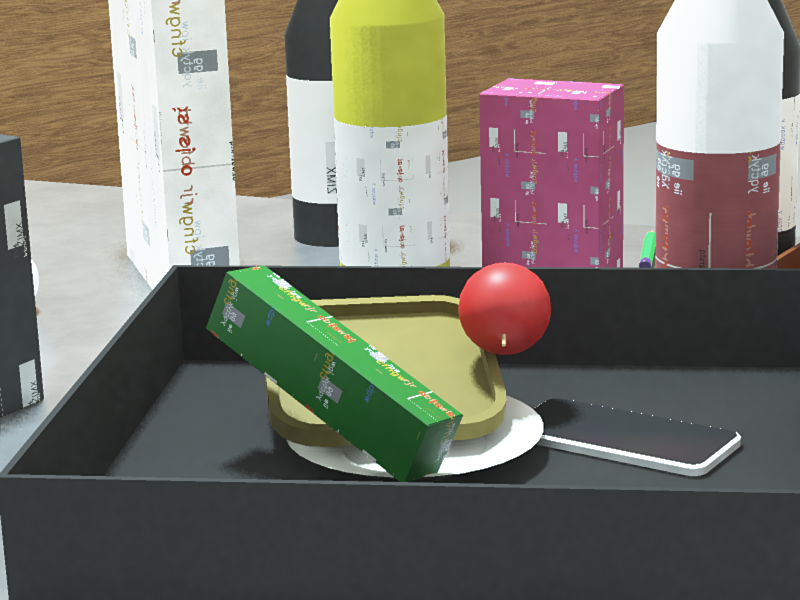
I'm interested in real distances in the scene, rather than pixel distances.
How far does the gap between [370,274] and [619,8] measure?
3673 millimetres

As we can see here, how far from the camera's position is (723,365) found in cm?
135.5

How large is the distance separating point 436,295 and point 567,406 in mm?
125

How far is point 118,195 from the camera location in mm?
1906

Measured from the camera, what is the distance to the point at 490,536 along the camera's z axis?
98.4cm

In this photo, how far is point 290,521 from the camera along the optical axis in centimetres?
99.6

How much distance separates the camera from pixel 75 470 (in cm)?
113.6

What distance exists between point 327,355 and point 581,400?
9.11 inches

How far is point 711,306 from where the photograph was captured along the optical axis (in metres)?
1.34

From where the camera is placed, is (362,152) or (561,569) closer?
(561,569)

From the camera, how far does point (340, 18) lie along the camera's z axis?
143.7 cm

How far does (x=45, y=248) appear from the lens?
172.4 cm

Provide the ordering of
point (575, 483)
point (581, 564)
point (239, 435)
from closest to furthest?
1. point (581, 564)
2. point (575, 483)
3. point (239, 435)

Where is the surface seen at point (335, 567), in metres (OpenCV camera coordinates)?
(-0.034, 0.141, 1.000)

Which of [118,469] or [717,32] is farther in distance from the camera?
[717,32]

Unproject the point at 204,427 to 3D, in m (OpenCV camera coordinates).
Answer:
(-0.131, 0.085, 1.271)

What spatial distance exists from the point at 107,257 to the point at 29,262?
14.97 inches

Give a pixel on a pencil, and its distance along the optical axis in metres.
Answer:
(647, 250), 1.622 metres
